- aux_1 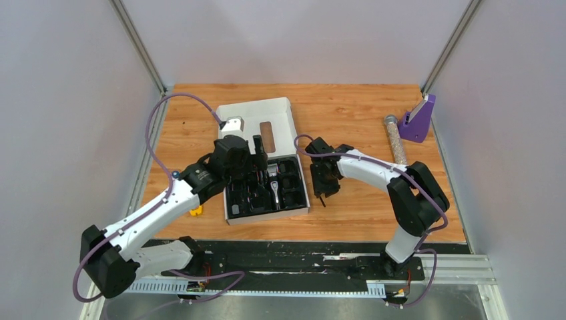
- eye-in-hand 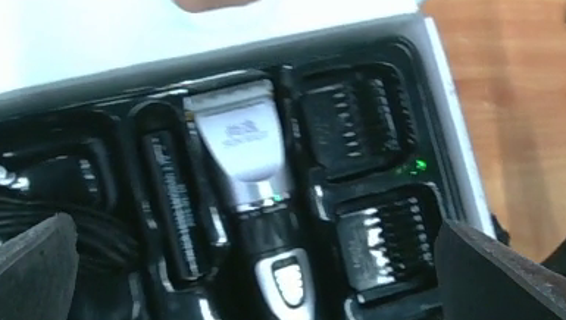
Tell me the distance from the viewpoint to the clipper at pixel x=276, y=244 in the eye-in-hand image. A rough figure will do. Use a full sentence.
The clipper at pixel x=276, y=244 in the eye-in-hand image sits about 285 mm away.
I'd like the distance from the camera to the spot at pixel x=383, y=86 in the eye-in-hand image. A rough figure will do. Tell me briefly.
Roughly 309 mm.
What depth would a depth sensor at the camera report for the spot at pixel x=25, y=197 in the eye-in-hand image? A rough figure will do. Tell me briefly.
Looks like 277 mm.
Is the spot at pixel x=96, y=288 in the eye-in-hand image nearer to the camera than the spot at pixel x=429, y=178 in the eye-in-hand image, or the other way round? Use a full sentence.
I'd say the spot at pixel x=96, y=288 in the eye-in-hand image.
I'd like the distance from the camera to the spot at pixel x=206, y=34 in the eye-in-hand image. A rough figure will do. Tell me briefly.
Roughly 272 mm.
